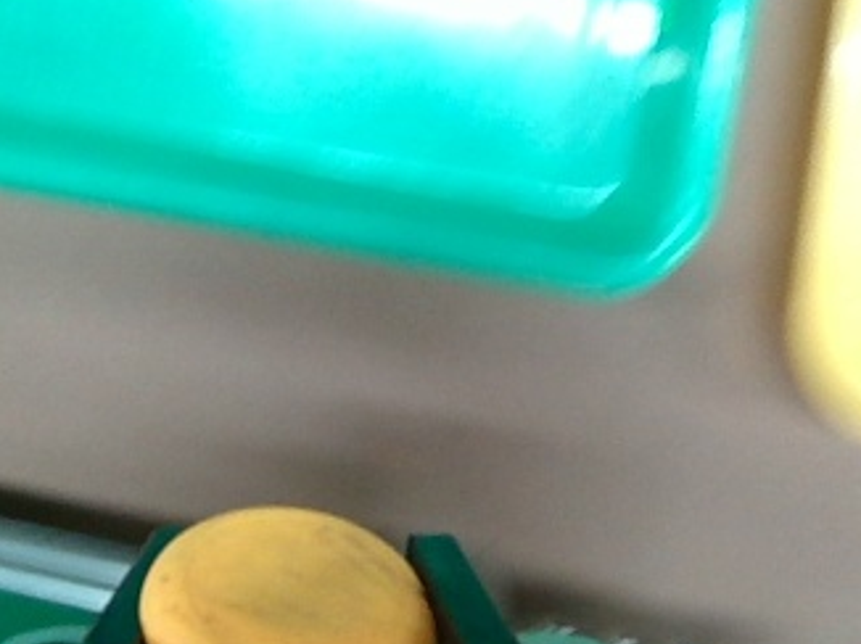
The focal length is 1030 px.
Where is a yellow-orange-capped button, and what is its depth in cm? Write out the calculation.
Pixel: (283, 616)
Edges: (141, 618), (431, 618)
Apparent size = 431 − 141 = 290 px
Actual size ≈ 3.6 cm
Depth = focal length × actual size / apparent size = 1030 × 3.6 / 290 = 12.8 cm
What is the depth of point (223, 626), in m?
0.12
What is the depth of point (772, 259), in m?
0.29
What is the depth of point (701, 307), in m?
0.29
